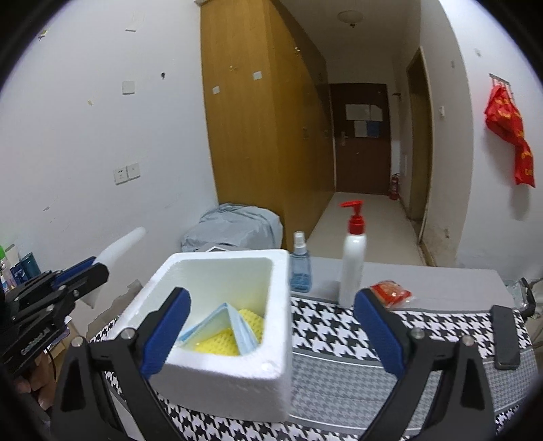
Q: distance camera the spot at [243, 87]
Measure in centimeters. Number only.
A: 120.5
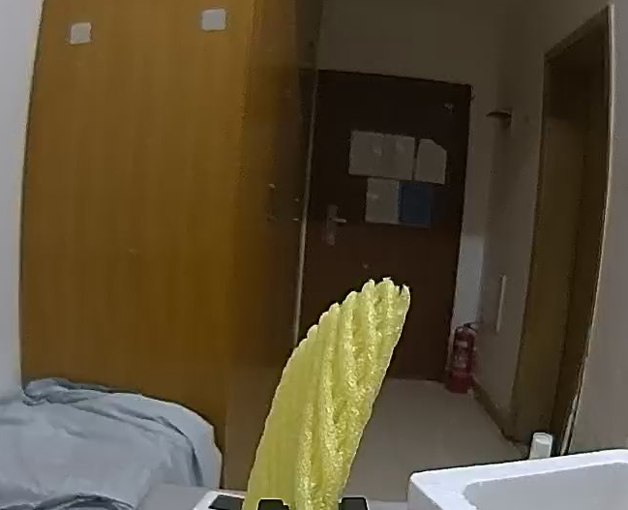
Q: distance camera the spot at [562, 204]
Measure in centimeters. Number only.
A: 278.3
